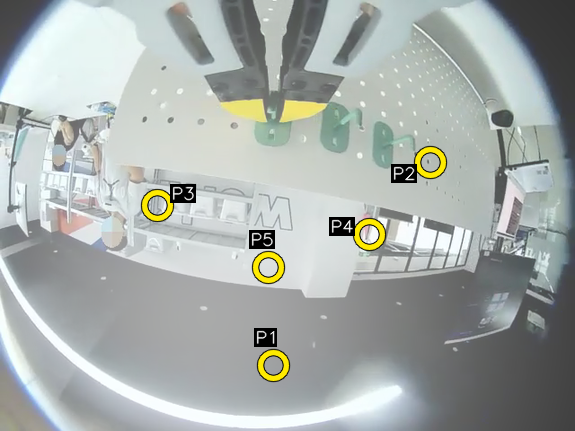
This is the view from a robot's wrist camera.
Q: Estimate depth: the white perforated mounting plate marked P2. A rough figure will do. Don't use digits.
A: Sixteen centimetres.
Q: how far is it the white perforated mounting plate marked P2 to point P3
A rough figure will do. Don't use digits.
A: Two hundred ninety-five centimetres.
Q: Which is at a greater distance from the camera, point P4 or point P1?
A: Point P4.
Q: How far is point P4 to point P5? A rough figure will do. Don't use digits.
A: One hundred fifty-eight centimetres.
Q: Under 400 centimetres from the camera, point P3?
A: Yes.
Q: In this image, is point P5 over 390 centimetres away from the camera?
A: No.
